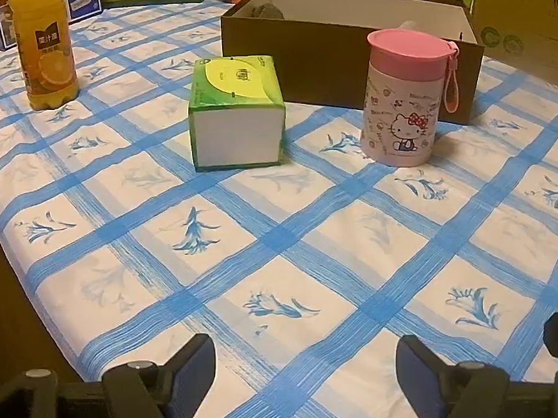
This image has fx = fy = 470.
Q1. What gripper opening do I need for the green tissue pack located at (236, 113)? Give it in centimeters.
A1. 9.9 centimeters, roughly.

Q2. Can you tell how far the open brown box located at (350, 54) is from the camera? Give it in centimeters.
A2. 55.9 centimeters.

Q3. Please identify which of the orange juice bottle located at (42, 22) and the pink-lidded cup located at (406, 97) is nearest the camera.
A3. Pretty sure it's the pink-lidded cup.

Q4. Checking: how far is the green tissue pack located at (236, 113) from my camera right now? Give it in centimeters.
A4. Looks like 46.1 centimeters.

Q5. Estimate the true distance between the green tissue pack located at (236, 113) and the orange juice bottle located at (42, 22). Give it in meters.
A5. Roughly 0.364 meters in a straight line.

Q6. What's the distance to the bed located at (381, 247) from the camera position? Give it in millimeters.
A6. Its depth is about 423 millimeters.

